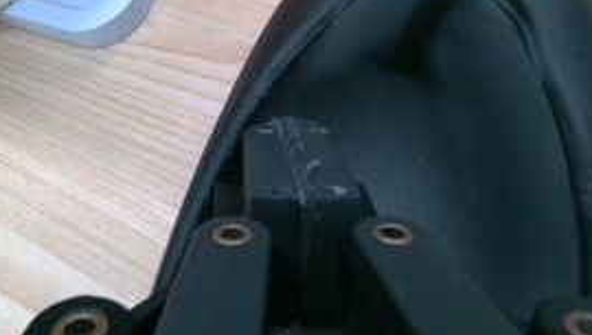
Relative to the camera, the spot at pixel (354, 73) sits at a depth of 6.1 in.
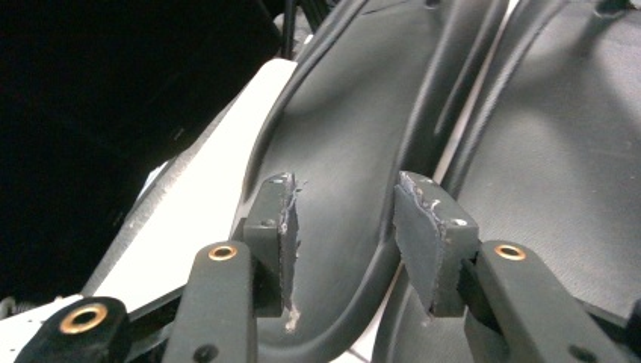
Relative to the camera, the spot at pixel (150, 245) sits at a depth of 18.0 in.
